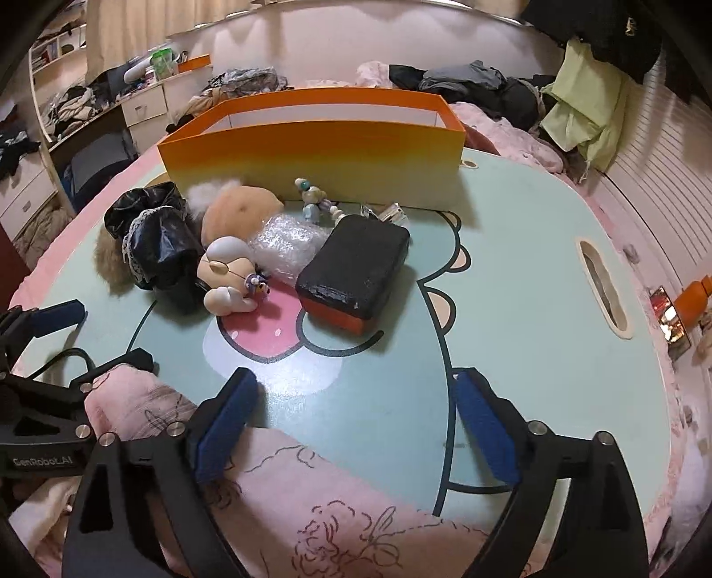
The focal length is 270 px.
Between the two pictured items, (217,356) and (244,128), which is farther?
(244,128)

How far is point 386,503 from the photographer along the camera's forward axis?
73 mm

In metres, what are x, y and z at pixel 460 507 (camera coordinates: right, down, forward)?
(0.044, 0.087, 0.082)

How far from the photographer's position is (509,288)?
0.150m

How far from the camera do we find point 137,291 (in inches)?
5.94

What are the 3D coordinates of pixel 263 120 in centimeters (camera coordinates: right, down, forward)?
(-10.2, -20.0, 24.8)

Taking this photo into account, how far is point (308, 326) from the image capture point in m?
0.136

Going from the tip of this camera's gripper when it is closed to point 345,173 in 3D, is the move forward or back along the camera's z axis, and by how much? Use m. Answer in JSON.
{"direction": "forward", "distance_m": 0.044}

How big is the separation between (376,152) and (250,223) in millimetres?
90

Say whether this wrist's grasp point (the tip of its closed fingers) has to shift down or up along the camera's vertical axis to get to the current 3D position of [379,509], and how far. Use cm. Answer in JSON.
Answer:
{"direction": "down", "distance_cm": 3.3}

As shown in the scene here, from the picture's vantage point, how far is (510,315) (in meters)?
0.139

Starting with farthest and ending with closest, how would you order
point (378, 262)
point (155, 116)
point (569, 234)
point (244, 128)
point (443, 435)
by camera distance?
point (155, 116)
point (569, 234)
point (244, 128)
point (378, 262)
point (443, 435)

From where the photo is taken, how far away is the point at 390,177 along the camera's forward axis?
0.172 m

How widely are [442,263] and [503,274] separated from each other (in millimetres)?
42

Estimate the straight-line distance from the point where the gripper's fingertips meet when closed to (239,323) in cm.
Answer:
6.7

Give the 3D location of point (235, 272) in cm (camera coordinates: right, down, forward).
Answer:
(-5.8, -1.3, 12.5)

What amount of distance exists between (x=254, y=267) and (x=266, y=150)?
9.0 cm

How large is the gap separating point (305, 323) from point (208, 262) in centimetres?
5.9

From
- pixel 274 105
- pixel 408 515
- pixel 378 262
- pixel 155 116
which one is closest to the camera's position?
pixel 408 515

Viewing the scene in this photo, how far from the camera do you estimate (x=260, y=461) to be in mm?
84

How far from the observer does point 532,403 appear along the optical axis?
108mm

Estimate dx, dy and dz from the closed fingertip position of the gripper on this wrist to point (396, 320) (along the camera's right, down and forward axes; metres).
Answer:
(0.021, -0.025, 0.009)

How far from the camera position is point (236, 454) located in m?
0.084

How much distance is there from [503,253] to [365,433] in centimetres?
14.7

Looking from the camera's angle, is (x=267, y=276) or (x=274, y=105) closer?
(x=267, y=276)

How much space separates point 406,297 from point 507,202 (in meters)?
0.153

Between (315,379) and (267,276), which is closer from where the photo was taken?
(315,379)
